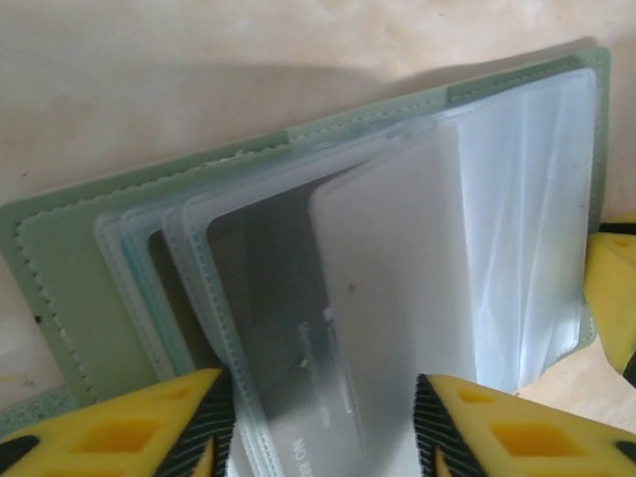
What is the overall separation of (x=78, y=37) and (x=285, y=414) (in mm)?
89

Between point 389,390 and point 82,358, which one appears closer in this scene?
point 82,358

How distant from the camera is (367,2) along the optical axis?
0.324 feet

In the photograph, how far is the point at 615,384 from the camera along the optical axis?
184 millimetres

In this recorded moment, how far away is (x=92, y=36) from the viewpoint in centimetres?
8.0

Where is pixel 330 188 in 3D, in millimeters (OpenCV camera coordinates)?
(3, -11, 97)

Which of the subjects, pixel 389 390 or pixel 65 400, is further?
pixel 389 390

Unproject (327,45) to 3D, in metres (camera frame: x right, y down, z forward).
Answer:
(0.002, -0.043, 0.098)

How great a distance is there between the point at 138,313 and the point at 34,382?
0.085 feet

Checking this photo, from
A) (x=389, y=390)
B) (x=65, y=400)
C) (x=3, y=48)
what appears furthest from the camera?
(x=389, y=390)

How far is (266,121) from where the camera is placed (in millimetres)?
97

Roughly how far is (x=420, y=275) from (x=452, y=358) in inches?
1.18

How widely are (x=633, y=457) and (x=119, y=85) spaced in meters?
0.103

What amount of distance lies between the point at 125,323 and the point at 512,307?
110 millimetres

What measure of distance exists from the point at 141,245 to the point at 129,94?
1.15 inches

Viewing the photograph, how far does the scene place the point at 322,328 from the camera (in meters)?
0.103

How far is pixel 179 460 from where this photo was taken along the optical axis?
6.8 centimetres

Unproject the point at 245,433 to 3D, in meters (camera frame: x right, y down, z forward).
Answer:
(-0.016, 0.044, 0.102)

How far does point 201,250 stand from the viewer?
8.8 cm

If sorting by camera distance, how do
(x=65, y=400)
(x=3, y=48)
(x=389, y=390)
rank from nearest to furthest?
(x=3, y=48) → (x=65, y=400) → (x=389, y=390)

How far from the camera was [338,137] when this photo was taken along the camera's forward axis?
10.5 centimetres

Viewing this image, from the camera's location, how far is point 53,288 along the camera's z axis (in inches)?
3.52
